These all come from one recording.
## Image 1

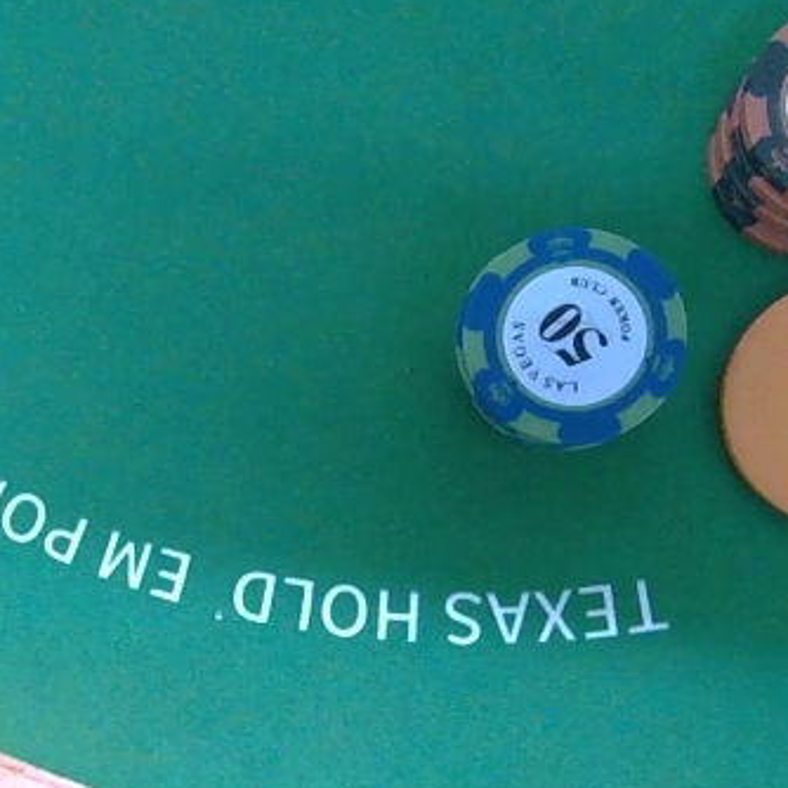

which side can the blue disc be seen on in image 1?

right

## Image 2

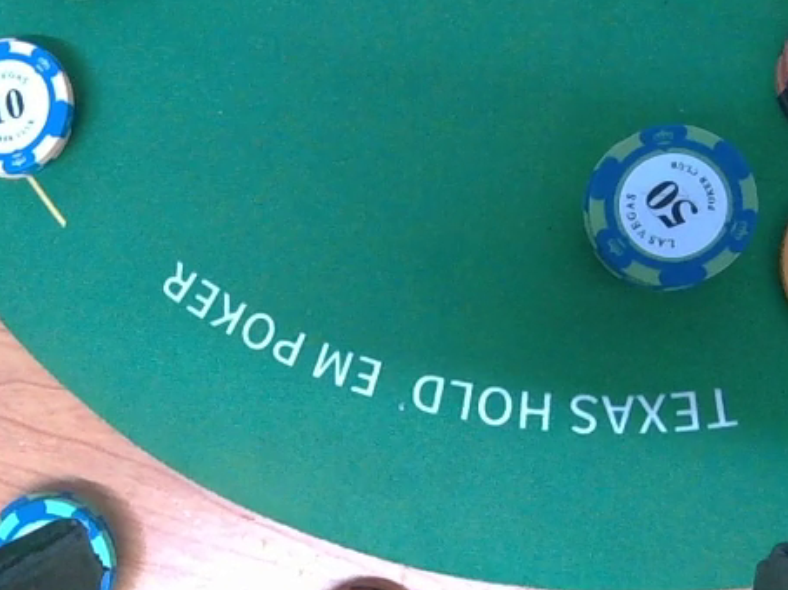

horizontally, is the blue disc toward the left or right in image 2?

right

